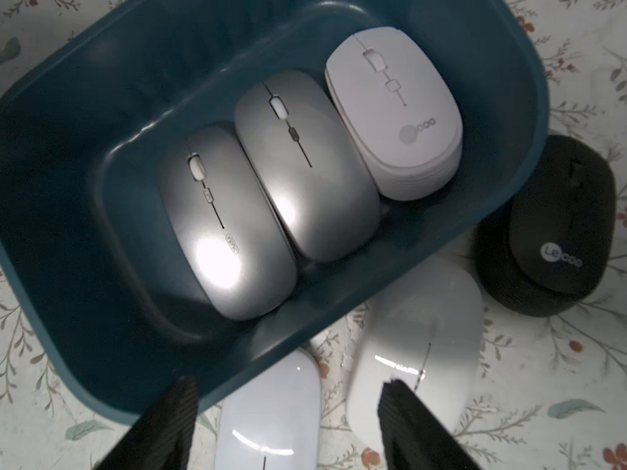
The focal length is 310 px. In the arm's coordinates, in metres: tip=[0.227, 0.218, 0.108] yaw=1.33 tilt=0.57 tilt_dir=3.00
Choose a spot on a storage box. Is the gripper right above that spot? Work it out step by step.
Storage box: at (53, 246)
Where the gripper would land: (305, 324)
Gap right in the picture ≈ -0.132 m
Gap up in the picture ≈ 0.045 m
Picture right, in the arm's axes = (cos(yaw), sin(yaw)) = (cos(1.33), sin(1.33)) = (0.238, 0.971)
Picture up, in the arm's axes = (-sin(yaw), cos(yaw)) = (-0.971, 0.238)
Move = gap right × picture right + gap up × picture up = -0.132 × (0.238, 0.971) + 0.045 × (-0.971, 0.238) = (-0.075, -0.117) m
New position = tip + move = (0.227, 0.218) + (-0.075, -0.117) = (0.152, 0.101) m
Distance to move = √((-0.075)² + (-0.117)²) = 0.139 m
Lined up (within 0.02 m)? 0.139 ≥ 0.02, so no
